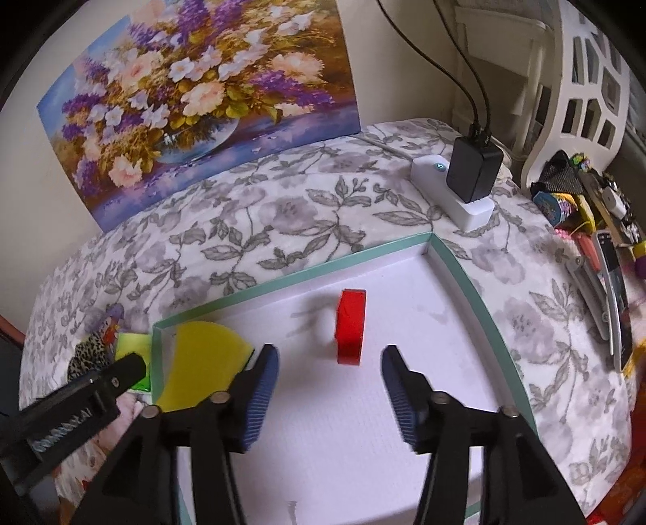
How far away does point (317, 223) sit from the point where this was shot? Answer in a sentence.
The estimated depth of point (317, 223) from the camera is 0.279 m.
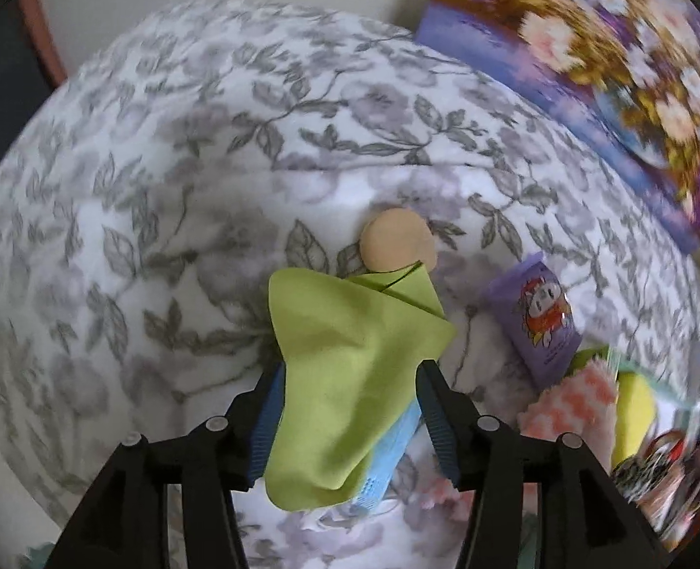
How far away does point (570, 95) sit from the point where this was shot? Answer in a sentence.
The estimated depth of point (570, 95) from the camera is 0.244 m.
